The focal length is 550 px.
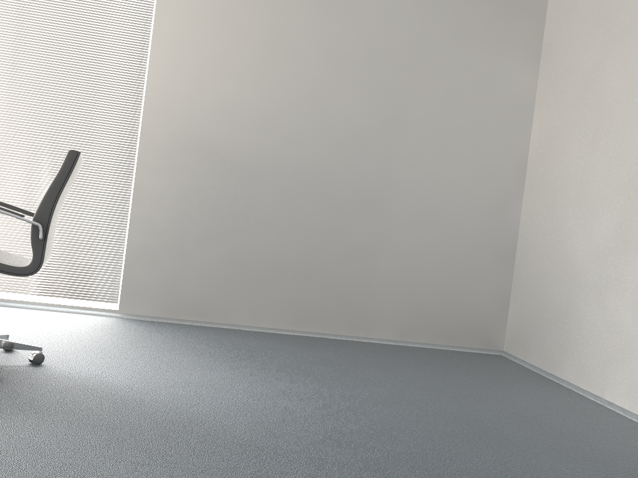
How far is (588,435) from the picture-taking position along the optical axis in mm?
2657

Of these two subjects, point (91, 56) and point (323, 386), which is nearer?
point (323, 386)

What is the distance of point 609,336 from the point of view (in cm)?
335

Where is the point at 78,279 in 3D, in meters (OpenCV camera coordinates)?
(-1.81, 0.30, 4.17)

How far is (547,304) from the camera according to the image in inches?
159

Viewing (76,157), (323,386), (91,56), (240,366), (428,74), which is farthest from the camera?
(428,74)

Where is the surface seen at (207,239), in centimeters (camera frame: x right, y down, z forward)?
(-85, 1, 423)

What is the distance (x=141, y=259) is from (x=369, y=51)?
240 cm

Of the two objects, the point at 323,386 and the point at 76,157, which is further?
the point at 323,386

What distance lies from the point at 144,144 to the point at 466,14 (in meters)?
2.76

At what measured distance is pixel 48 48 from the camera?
410 centimetres

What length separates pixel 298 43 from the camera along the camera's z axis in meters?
4.29

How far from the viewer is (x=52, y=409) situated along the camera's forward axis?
7.02 ft

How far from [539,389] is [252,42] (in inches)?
126

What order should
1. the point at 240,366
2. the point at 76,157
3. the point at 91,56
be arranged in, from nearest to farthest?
the point at 76,157 → the point at 240,366 → the point at 91,56

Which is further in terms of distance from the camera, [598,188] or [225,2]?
[225,2]

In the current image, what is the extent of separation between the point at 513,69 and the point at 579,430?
9.79 ft

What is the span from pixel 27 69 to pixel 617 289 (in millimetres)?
4320

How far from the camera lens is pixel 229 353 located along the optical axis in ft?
11.3

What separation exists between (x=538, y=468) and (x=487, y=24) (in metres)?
3.58

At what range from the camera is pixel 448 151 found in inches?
177

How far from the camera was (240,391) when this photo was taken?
2.67 meters

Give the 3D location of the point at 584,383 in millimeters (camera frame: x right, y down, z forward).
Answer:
(1693, 921, 3528)
